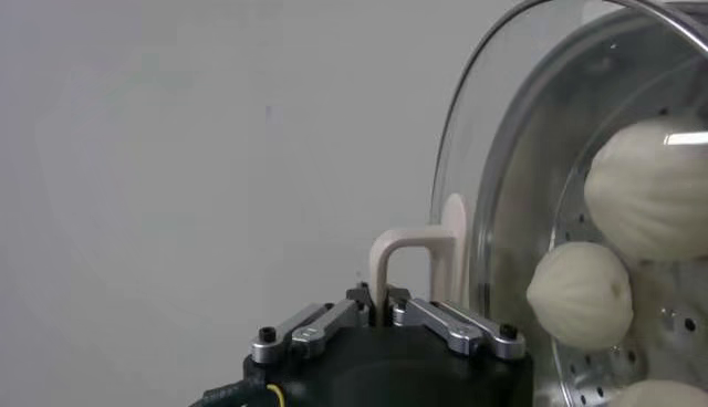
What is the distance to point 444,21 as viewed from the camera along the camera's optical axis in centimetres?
49.4

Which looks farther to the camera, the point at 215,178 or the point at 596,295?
the point at 215,178

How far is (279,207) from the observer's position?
517mm

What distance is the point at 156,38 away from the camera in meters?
0.495

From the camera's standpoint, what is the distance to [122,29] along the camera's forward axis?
19.40 inches

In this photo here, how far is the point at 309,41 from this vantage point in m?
0.496

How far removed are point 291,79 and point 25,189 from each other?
40.9 cm

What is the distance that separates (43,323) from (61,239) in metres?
0.128

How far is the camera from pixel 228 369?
1.769 feet

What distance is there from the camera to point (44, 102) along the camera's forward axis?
502mm

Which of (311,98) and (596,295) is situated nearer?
(596,295)

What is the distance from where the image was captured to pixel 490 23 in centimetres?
49.3

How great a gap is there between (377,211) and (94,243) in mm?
409

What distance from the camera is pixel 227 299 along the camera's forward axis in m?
0.529

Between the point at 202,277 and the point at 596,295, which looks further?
the point at 202,277

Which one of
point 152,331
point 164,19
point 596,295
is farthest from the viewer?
point 152,331

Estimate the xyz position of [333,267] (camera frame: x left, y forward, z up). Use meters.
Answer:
(0.030, 0.526, -0.083)

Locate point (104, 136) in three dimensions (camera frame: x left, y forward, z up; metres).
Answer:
(0.349, 0.506, 0.102)

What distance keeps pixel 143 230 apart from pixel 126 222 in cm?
2.6

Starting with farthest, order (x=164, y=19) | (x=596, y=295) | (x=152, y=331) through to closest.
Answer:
(x=152, y=331) > (x=164, y=19) > (x=596, y=295)

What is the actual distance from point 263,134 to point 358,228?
187mm

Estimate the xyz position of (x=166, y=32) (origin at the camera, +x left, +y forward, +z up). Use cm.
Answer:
(25.6, 49.4, 24.1)

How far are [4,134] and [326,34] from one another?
470mm
